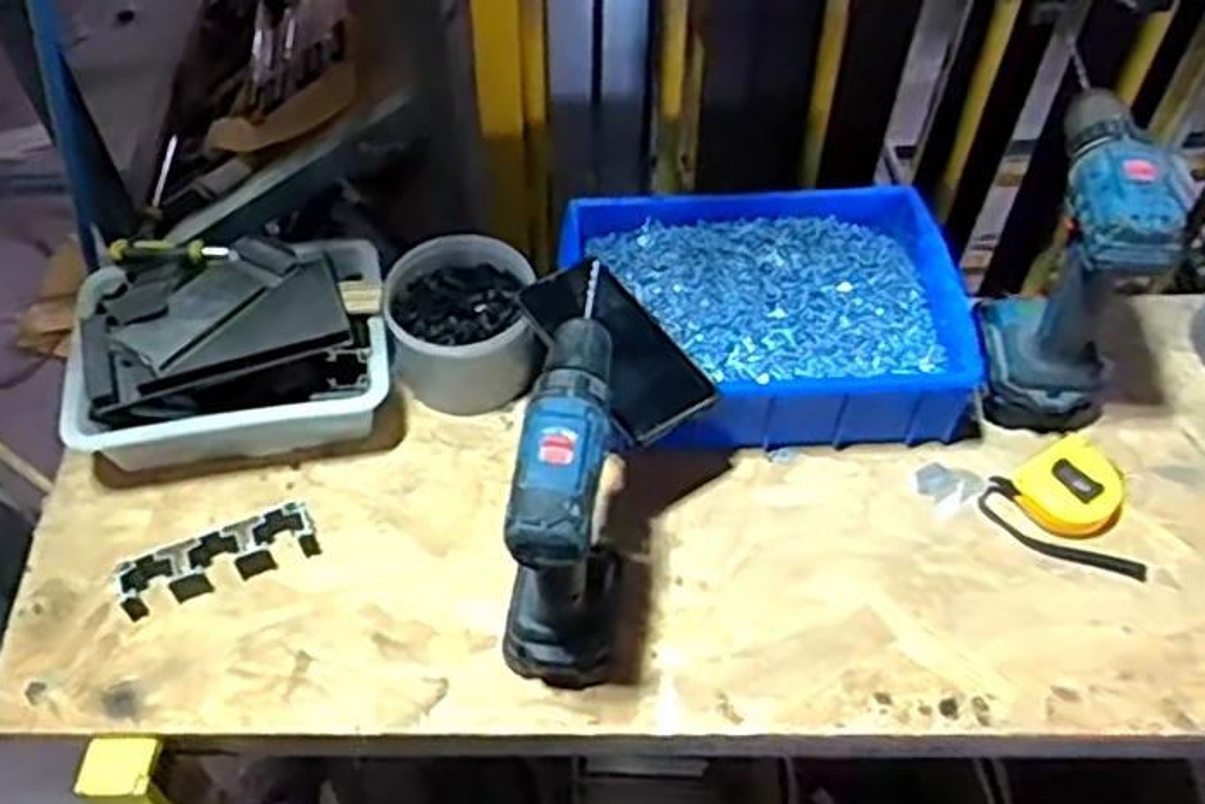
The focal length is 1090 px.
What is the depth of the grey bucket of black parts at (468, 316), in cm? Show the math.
Edge pixels: (461, 235), (461, 416)
Real size ≈ 14.5 cm
Size in the image = 416 - 235 = 181 px
Distance from the camera = focal length * real size / size in the image = 1090 * 14.5 / 181 = 87.3 cm
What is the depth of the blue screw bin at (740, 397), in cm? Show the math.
Edge pixels: (556, 262), (948, 249)
Real size ≈ 31.0 cm
Size in the image = sqrt((948 - 556)^2 + (262 - 249)^2) = 392 px
Distance from the camera = focal length * real size / size in the image = 1090 * 31.0 / 392 = 86.2 cm
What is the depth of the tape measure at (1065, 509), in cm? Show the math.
Edge pixels: (990, 477), (1145, 581)
Real size ≈ 13.4 cm
Size in the image = sqrt((1145 - 990)^2 + (581 - 477)^2) = 187 px
Distance from the camera = focal length * real size / size in the image = 1090 * 13.4 / 187 = 78.1 cm
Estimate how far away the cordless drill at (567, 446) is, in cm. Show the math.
Edge pixels: (562, 273), (559, 686)
Real size ≈ 25.9 cm
Size in the image = sqrt((562 - 559)^2 + (686 - 273)^2) = 413 px
Distance from the camera = focal length * real size / size in the image = 1090 * 25.9 / 413 = 68.4 cm
